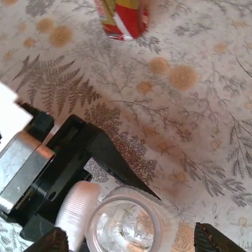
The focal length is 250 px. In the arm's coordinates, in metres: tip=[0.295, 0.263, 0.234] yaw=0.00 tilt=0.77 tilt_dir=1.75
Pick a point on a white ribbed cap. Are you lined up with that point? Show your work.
White ribbed cap: at (74, 209)
Where the gripper would land if it went straight down: (161, 229)
Error right in the image ≈ -0.035 m
Error up in the image ≈ 0.013 m
Image right, in the arm's axes = (cos(yaw), sin(yaw)) = (cos(0.00), sin(0.00)) = (1.000, 0.000)
Image up, in the arm's axes = (-sin(yaw), cos(yaw)) = (0.000, 1.000)
Move = error right × image right + error up × image up = -0.035 × (1.000, 0.000) + 0.013 × (0.000, 1.000) = (-0.035, 0.013) m
Target = tip + move = (0.295, 0.263) + (-0.035, 0.013) = (0.260, 0.276) m
Length of the move = √((-0.035)² + 0.013²) = 0.037 m
Lined up (within 0.02 m)? 0.037 ≥ 0.02, so no
